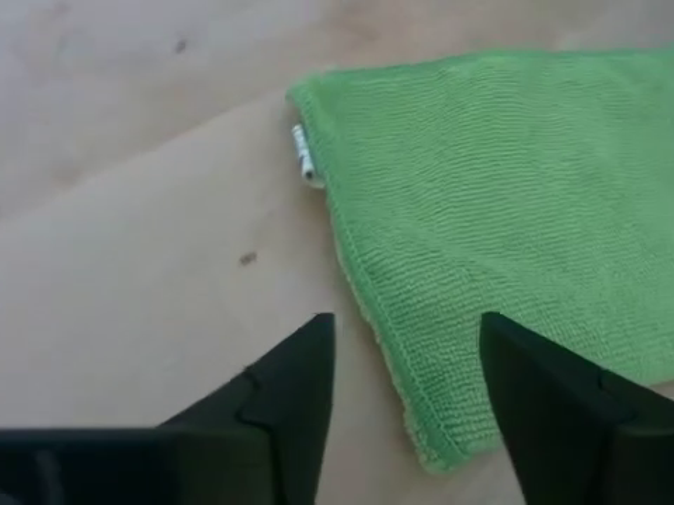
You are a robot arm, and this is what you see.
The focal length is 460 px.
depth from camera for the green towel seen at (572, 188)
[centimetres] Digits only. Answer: 18.6
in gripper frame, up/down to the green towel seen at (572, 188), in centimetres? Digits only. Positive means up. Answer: +1.8
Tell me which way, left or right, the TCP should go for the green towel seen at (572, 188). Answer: right
